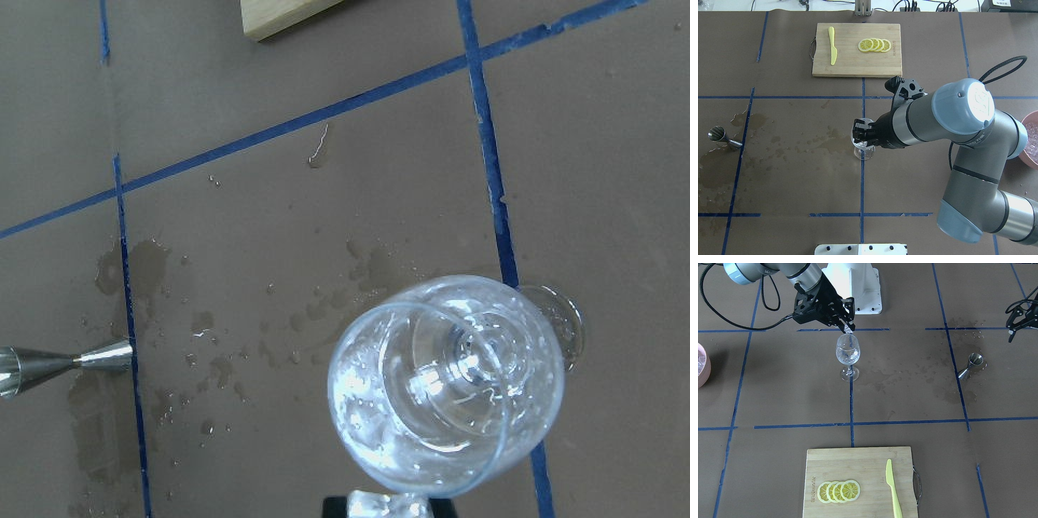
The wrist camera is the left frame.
Taking depth into account, the spot at pixel <111, 99> and the spot at pixel <173, 33> are 0.113 meters apart.
The distance between the lens and the spot at pixel <207, 326> is 0.479 meters.
The spot at pixel <586, 306> appears at a camera distance of 0.313 meters.
The z-distance from the camera to the spot at pixel <173, 33> is 0.511 meters.
In this photo, of the spot at pixel <600, 199> and the spot at pixel <156, 49>, the more distant one is the spot at pixel <156, 49>.
The actual distance between the spot at pixel <528, 250> and the spot at pixel <207, 326> is close to 0.302 meters.
The distance from the camera to the spot at pixel <111, 99> is 0.562 meters.
Looking through the camera, the spot at pixel <528, 250> is about 0.331 meters away.
